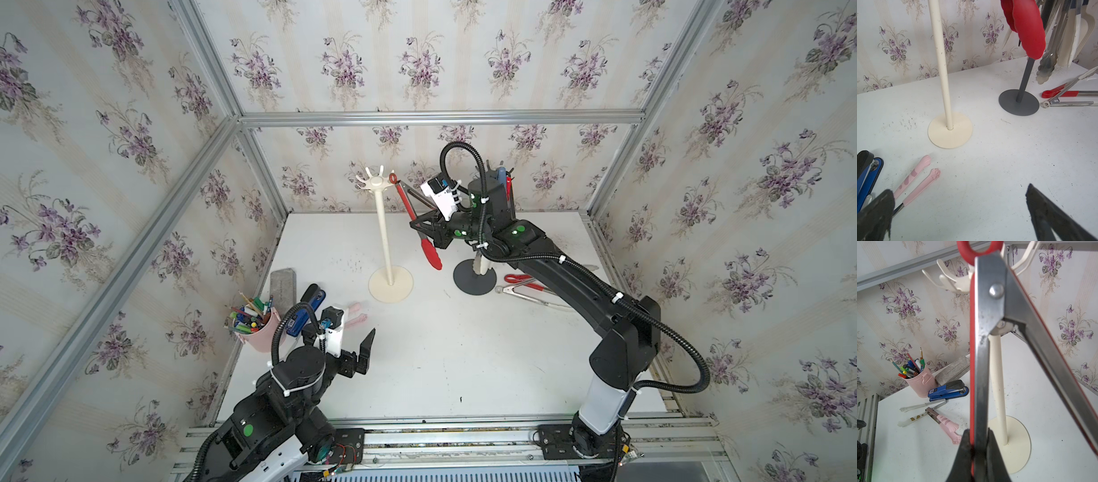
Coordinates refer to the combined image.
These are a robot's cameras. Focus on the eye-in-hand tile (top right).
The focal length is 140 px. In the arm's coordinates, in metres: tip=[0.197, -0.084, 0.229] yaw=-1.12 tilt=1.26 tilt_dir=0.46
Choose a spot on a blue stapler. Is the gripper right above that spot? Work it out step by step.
Blue stapler: at (857, 187)
Going straight down, the gripper lands at: (965, 238)
Gap right in the picture ≈ -0.224 m
Gap up in the picture ≈ 0.075 m
Picture right, in the arm's axes = (cos(yaw), sin(yaw)) = (cos(-1.12), sin(-1.12)) = (0.436, -0.900)
Picture up, in the arm's axes = (-sin(yaw), cos(yaw)) = (0.900, 0.436)
Move = gap right * picture right + gap up * picture up = -0.224 * (0.436, -0.900) + 0.075 * (0.900, 0.436) = (-0.030, 0.234) m
Goal = tip + move = (0.197, -0.084) + (-0.030, 0.234) = (0.167, 0.150) m
Length of the move = sqrt((-0.030)^2 + 0.234^2) = 0.236 m
Lined up (within 0.02 m)? 0.236 >= 0.02, so no
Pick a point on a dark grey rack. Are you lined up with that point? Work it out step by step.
Dark grey rack: at (1017, 104)
Going straight down, the gripper lands at: (965, 238)
Gap right in the picture ≈ 0.196 m
Gap up in the picture ≈ 0.344 m
Picture right, in the arm's axes = (cos(yaw), sin(yaw)) = (cos(-1.12), sin(-1.12)) = (0.436, -0.900)
Picture up, in the arm's axes = (-sin(yaw), cos(yaw)) = (0.900, 0.436)
Move = gap right * picture right + gap up * picture up = 0.196 * (0.436, -0.900) + 0.344 * (0.900, 0.436) = (0.395, -0.026) m
Goal = tip + move = (0.197, -0.084) + (0.395, -0.026) = (0.592, -0.110) m
Length of the move = sqrt(0.395^2 + (-0.026)^2) = 0.396 m
Lined up (within 0.02 m)? 0.396 >= 0.02, so no
